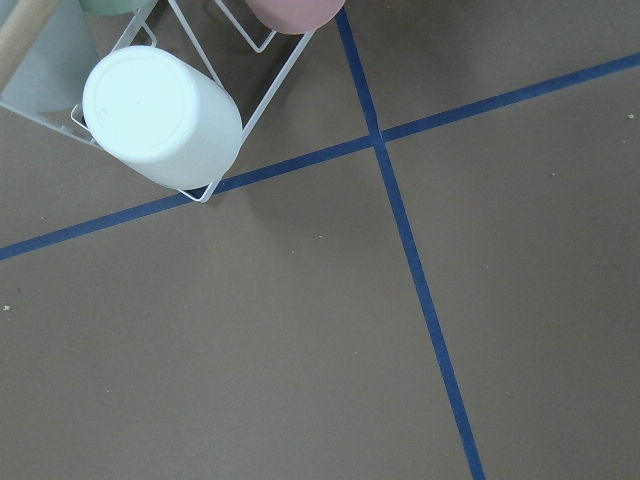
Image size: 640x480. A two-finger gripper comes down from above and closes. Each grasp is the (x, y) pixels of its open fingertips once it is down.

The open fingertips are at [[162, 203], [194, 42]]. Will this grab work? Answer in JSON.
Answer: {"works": true}

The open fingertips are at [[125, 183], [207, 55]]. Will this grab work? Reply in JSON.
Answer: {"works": true}

